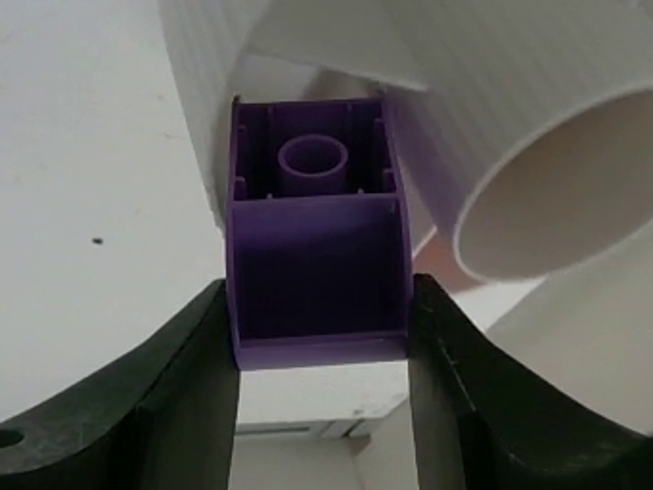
Prompt: What's the distance from my viewpoint to the point at (142, 111)? Answer in inches.
Response: 10.2

Prompt: Please tell me the depth of the point at (221, 288) as seen from the camera. Answer in inches.
Response: 5.5

Prompt: Which is further off, the point at (422, 138) or the point at (443, 314)?
Response: point at (422, 138)

